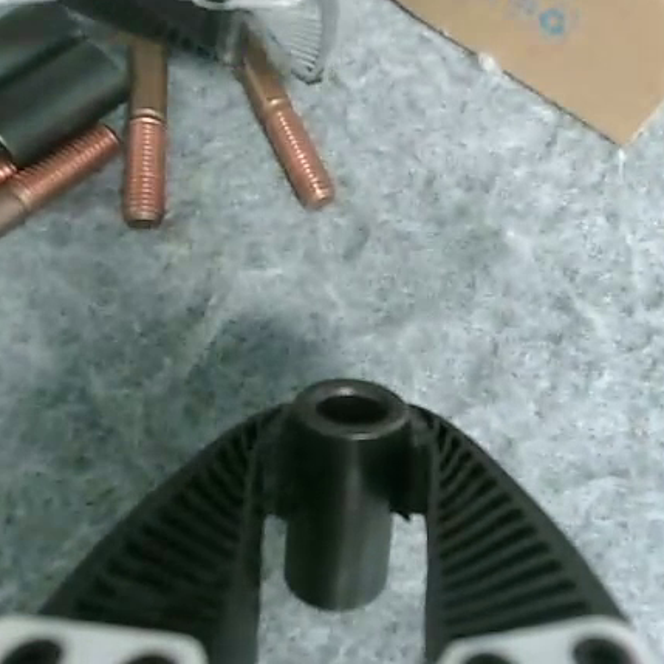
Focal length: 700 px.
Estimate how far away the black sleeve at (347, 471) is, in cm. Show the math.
True span ≈ 3.8 cm
Edges: (347, 379), (347, 609)
Span in pixels = 609 - 379 = 230 px
Depth = focal length · true span / span in pixels = 700 · 3.8 / 230 = 11.6 cm
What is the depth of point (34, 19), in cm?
17.6
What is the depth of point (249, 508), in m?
0.097
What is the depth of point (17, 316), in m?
0.160
